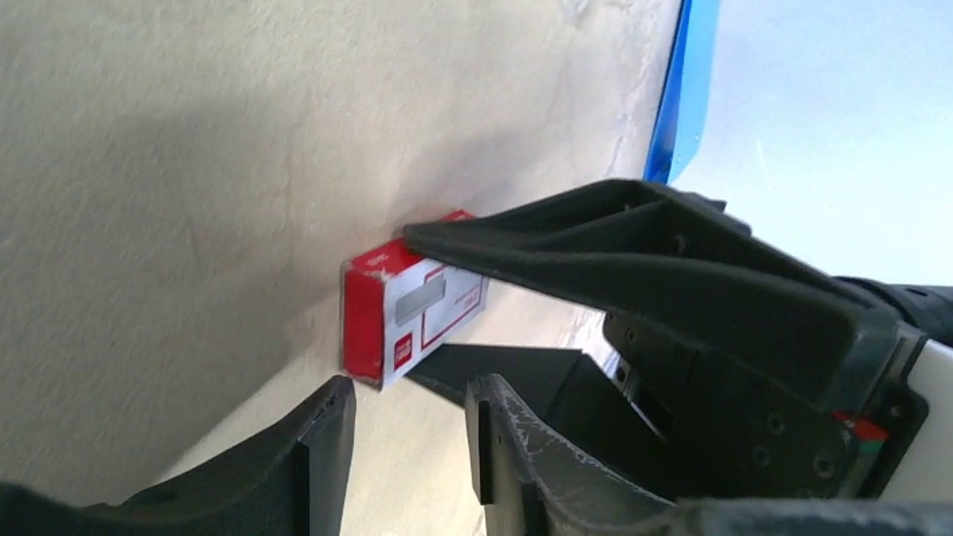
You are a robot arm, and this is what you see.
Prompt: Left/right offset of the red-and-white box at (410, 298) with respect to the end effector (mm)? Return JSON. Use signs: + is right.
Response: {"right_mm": -4}

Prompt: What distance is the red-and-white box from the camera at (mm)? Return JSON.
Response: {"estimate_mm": 173}

